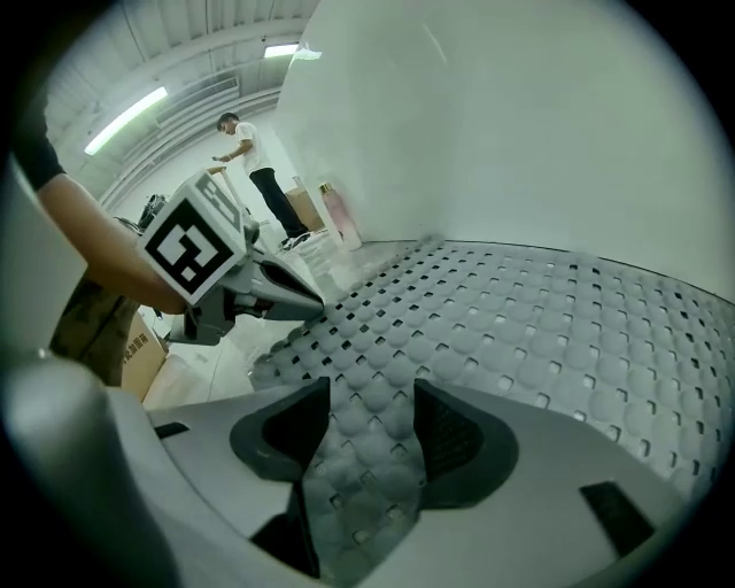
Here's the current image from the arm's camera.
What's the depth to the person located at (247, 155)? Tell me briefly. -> The camera is 120.4 cm from the person located at (247, 155).
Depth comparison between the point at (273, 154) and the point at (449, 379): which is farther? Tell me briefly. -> That would be the point at (273, 154).
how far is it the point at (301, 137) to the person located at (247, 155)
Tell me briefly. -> Around 153.2 cm, point to point.
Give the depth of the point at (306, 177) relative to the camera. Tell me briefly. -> About 54.5 cm from the camera.
